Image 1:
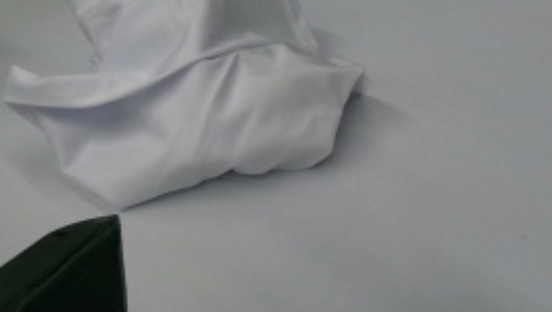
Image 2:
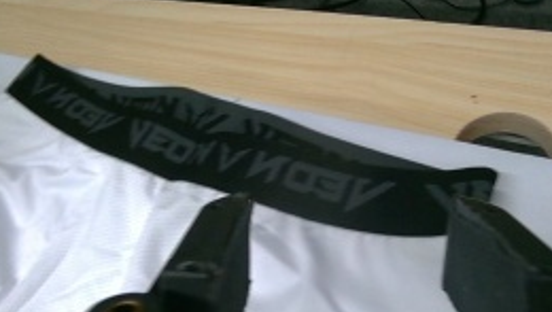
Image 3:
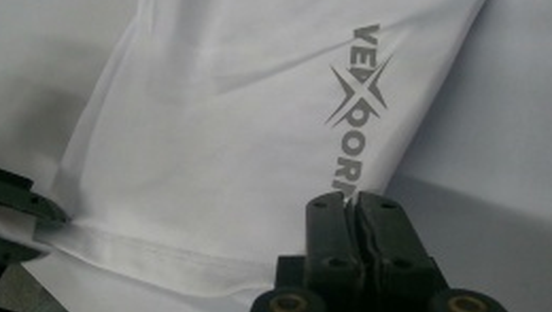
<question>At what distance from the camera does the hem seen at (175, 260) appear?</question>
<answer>17.6 cm from the camera.</answer>
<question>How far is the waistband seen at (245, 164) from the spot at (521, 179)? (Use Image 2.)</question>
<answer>Looks like 12.9 cm.</answer>
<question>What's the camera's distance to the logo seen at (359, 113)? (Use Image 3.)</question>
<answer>Roughly 14.6 cm.</answer>
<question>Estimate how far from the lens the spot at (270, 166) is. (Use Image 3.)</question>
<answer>Roughly 16.2 cm.</answer>
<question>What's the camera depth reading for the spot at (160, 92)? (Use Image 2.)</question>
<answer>Roughly 29.7 cm from the viewpoint.</answer>
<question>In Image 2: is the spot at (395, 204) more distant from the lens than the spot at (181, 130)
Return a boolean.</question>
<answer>false</answer>
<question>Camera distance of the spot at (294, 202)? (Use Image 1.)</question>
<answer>The camera is 23.0 cm from the spot at (294, 202).</answer>
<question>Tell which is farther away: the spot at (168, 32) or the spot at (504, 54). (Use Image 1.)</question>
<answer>The spot at (504, 54).</answer>
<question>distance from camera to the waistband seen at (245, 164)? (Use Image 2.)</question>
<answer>23.6 cm, roughly.</answer>
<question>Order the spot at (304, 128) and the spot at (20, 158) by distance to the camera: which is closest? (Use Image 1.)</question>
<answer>The spot at (304, 128) is the nearer one.</answer>
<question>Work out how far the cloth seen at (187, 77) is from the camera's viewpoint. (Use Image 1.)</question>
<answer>About 22.9 cm from the camera.</answer>
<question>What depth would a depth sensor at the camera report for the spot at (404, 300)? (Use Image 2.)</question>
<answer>Depth: 18.3 cm.</answer>
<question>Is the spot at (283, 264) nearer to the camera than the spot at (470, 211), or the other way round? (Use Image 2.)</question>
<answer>The spot at (470, 211) is in front.</answer>
